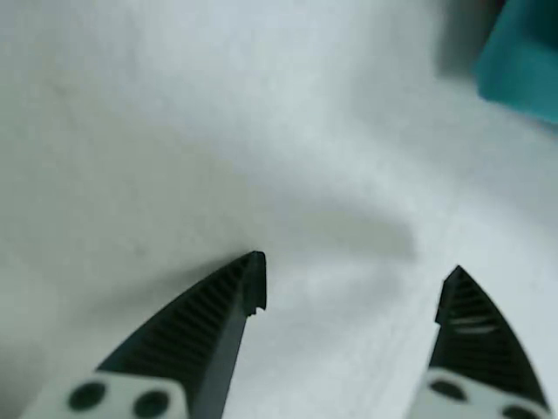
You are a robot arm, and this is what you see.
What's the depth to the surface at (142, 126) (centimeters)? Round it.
11

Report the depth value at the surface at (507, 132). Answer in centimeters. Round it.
14

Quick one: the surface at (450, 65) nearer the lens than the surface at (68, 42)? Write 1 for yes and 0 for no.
0

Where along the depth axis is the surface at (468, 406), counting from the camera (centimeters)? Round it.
7

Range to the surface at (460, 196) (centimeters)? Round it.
14

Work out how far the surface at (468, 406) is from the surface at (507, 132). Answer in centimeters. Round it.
10

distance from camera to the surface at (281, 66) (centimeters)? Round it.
12

